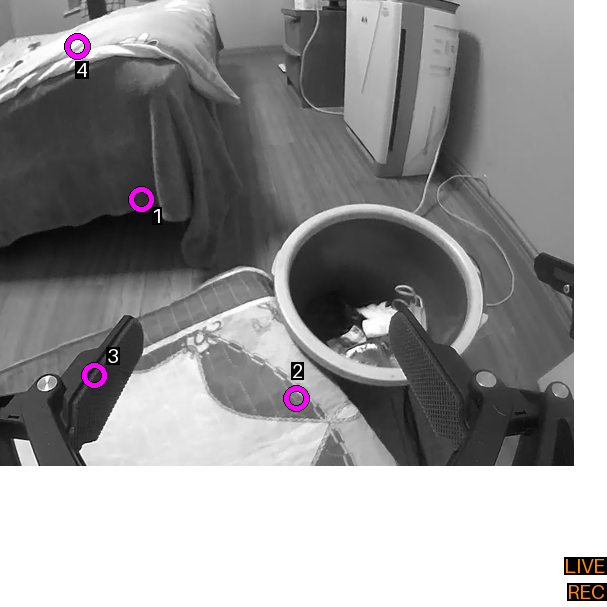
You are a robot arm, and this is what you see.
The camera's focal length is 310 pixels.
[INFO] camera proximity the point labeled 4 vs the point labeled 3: The point labeled 3
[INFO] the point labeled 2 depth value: 26.8 centimeters
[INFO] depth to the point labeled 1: 60.5 centimeters
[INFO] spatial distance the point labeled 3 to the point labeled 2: 24.2 centimeters
